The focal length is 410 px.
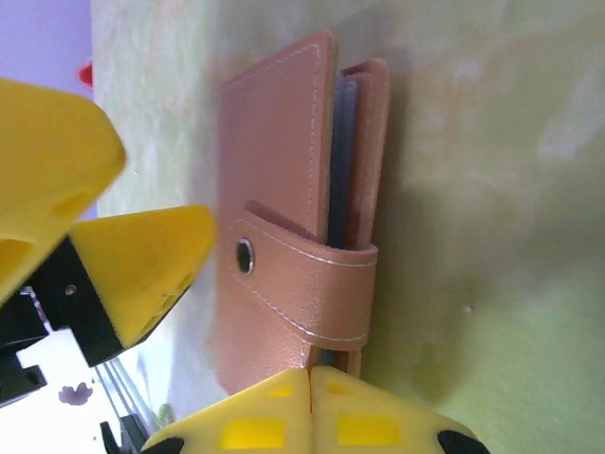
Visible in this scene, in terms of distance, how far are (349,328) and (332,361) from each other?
0.01m

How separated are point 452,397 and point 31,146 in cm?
9.3

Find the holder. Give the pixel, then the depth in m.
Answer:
[273,152], 0.104 m

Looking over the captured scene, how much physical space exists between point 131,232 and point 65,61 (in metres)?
0.44

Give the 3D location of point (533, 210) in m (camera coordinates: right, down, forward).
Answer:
(0.041, -0.003, 0.073)

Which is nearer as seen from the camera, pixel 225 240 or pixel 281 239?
pixel 281 239

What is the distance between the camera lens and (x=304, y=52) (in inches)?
3.57

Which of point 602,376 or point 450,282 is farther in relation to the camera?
point 450,282

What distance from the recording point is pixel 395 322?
0.332 feet

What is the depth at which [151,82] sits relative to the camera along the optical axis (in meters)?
0.26

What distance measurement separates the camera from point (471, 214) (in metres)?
0.08

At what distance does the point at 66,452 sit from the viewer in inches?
20.93

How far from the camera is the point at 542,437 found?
73 mm

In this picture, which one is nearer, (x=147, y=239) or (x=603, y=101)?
(x=603, y=101)

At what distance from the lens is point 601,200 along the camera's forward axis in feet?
0.21

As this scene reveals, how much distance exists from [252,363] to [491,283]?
69mm

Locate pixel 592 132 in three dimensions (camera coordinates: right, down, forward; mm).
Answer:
(46, -15, 65)

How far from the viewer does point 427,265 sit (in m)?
0.09
